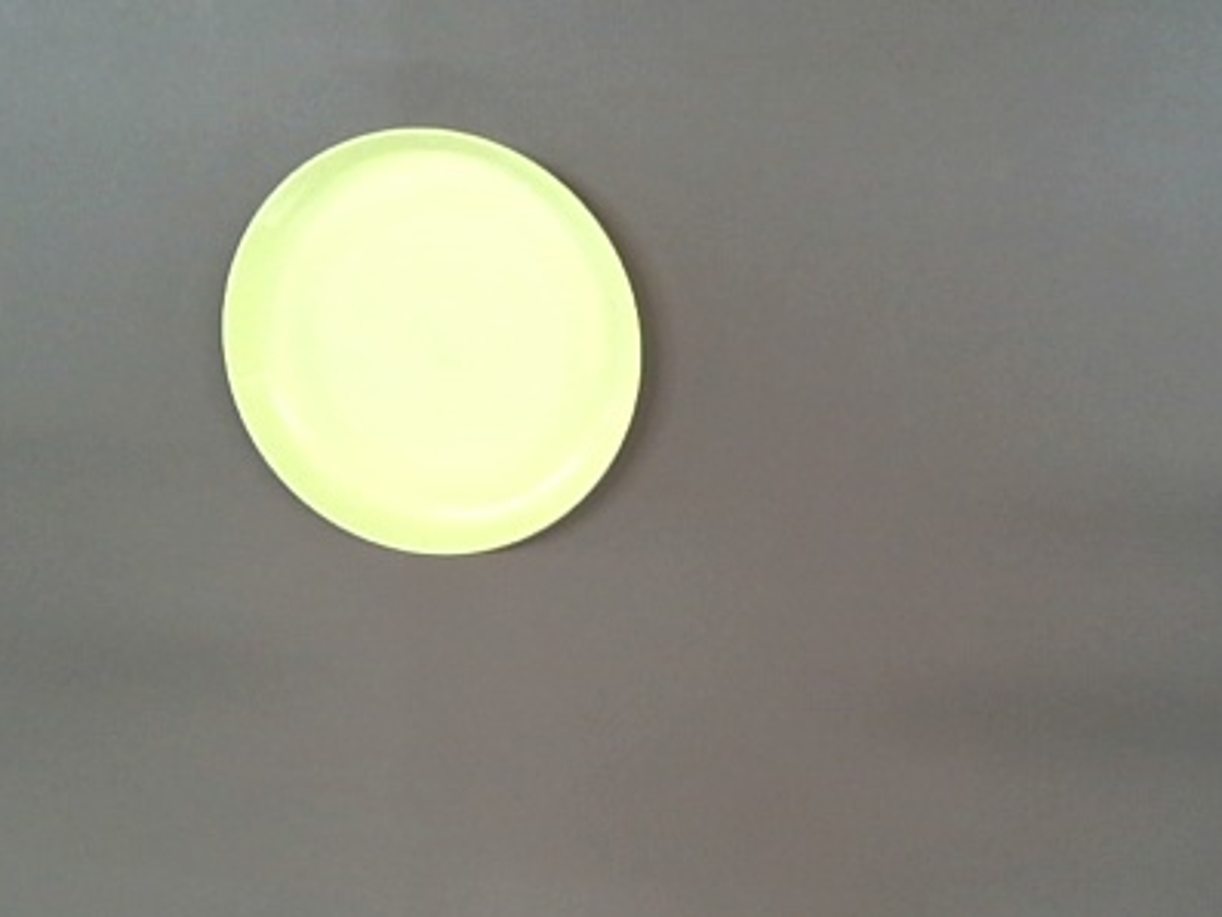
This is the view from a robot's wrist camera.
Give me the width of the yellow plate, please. 7.3 inches.
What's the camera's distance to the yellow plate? 21.1 inches.
